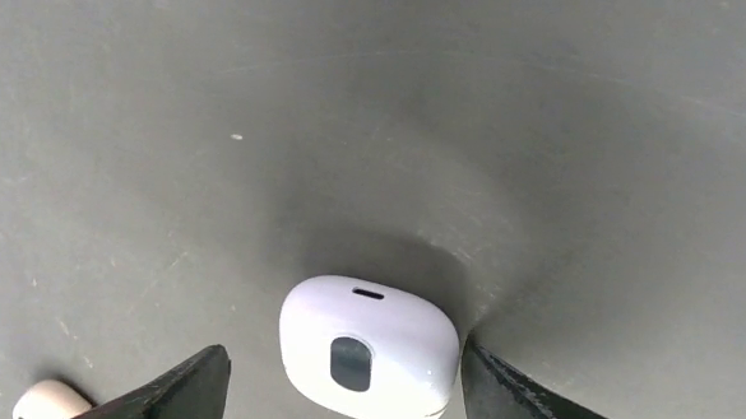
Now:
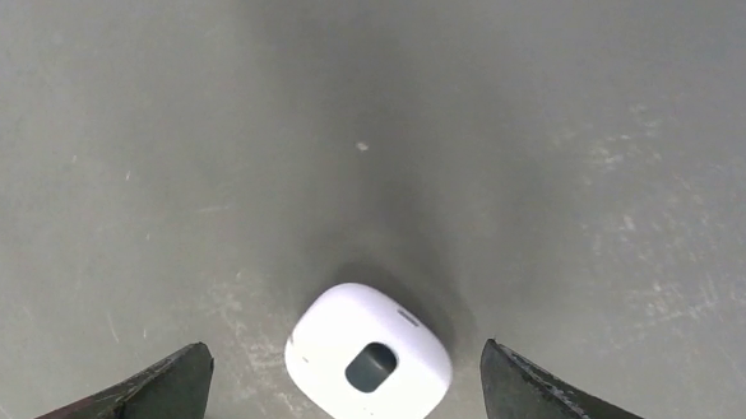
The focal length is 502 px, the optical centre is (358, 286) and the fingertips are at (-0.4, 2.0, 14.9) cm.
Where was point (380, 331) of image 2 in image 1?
[339, 324]
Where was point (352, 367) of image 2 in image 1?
[334, 368]
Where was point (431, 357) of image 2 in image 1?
[413, 330]
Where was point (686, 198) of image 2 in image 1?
out of view
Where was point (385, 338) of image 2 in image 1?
[347, 329]
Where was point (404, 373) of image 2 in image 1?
[387, 360]
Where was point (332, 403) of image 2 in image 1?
[343, 407]
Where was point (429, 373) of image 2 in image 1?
[418, 351]
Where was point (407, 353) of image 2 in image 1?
[379, 337]
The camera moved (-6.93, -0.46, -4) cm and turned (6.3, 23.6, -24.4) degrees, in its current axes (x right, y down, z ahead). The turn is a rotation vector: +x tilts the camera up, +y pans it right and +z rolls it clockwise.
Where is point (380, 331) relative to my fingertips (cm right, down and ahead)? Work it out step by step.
Match in image 1: (339, 324)
Lens distortion: small
With the camera's turn undone = (339, 324) rotated by (-6.3, -23.6, 24.4) degrees = (91, 326)
Disparity in x = 91 - 380 = -289 px
Pixels from centre = 91 - 358 = -267 px
Depth = (focal length * move right - pixels from centre * move ahead) / disparity = (502 * (-6.93) - (-267) * (-4)) / (-289) = (-3478.86 - 1068) / (-289) = -4546.86 / (-289) = 15.7 cm
Right of the camera = (x - centre x) * depth / focal length = (380 - 358) * 15.7 / 502 = 0.7 cm
Down from the camera = (y - centre y) * depth / focal length = (331 - 286) * 15.7 / 502 = 1.4 cm
Offset = (right, down, depth) - fingertips = (0.7, 1.4, 15.7) - (-0.4, 2.0, 14.9) = (1.1, -0.6, 0.8) cm
Would the fingertips close on that exact spot? maybe
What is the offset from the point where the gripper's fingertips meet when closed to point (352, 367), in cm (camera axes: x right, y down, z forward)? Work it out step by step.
Match in image 1: (334, 368)
Lens distortion: small
With the camera's turn undone = (334, 368) rotated by (-6.3, -23.6, 24.4) degrees = (61, 371)
Disparity in x = 61 - 352 = -291 px
Pixels from centre = 61 - 358 = -297 px
Depth = (focal length * move right - pixels from centre * move ahead) / disparity = (502 * (-6.93) - (-297) * (-4)) / (-291) = (-3478.86 - 1188) / (-291) = -4666.86 / (-291) = 16.0 cm
Right of the camera = (x - centre x) * depth / focal length = (352 - 358) * 16.0 / 502 = -0.2 cm
Down from the camera = (y - centre y) * depth / focal length = (367 - 286) * 16.0 / 502 = 2.6 cm
Offset = (right, down, depth) - fingertips = (-0.2, 2.6, 16.0) - (-0.4, 2.0, 14.9) = (0.2, 0.6, 1.1) cm
Would the fingertips close on that exact spot? maybe
